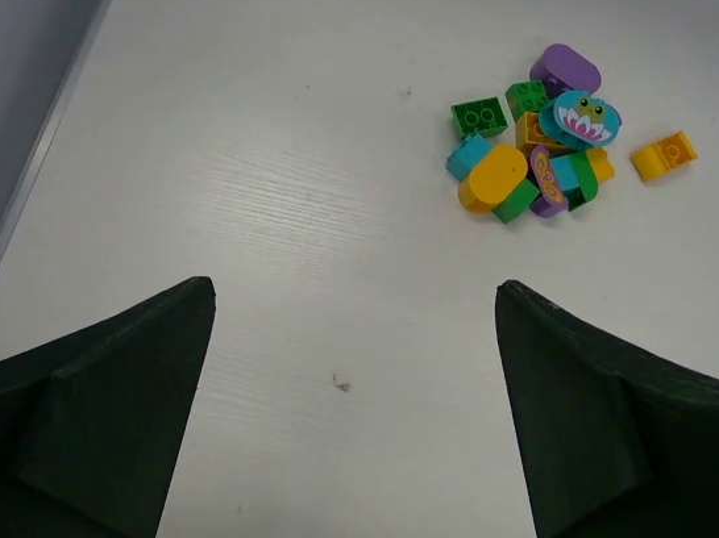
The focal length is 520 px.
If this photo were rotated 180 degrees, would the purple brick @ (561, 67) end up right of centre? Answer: no
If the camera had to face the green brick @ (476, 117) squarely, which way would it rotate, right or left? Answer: right
